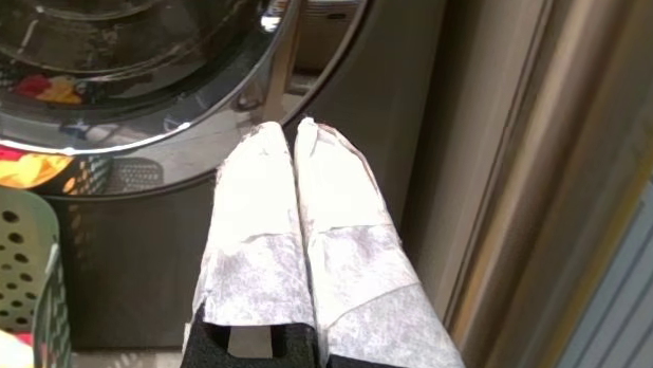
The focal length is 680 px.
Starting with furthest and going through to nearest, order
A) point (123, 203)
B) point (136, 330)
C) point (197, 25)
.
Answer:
1. point (136, 330)
2. point (123, 203)
3. point (197, 25)

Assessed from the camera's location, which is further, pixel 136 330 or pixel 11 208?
pixel 136 330

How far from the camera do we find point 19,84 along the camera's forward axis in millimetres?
560

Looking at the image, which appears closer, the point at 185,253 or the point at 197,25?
the point at 197,25

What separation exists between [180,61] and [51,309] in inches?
10.26

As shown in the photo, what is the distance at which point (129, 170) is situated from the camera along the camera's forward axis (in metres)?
0.62

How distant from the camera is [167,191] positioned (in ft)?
2.13

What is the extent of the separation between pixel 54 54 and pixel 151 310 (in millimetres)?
353

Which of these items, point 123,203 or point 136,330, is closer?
point 123,203

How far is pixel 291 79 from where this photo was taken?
58.0 cm

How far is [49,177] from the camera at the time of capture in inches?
24.47

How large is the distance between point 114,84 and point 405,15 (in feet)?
0.83

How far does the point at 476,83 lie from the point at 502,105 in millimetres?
30

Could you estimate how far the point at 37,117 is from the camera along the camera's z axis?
583 millimetres

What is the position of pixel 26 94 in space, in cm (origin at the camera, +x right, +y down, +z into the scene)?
(-26.6, -7.9, 56.8)

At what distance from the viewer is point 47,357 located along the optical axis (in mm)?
584

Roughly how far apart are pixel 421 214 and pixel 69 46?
1.365 ft

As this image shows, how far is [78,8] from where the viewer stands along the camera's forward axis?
0.52 m

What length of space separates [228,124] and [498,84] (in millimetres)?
234

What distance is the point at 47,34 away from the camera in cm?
53.2

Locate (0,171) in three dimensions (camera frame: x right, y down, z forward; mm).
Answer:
(-314, -11, 613)

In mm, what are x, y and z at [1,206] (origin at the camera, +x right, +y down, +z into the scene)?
(-317, 23, 623)

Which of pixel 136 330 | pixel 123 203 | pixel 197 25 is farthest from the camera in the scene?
pixel 136 330
